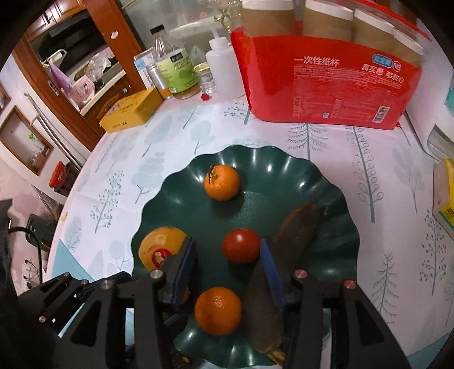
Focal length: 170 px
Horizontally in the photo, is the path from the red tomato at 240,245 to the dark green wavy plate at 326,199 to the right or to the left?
right

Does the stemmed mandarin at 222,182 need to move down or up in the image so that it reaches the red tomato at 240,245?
down

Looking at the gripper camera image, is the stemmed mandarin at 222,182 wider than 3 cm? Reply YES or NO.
YES

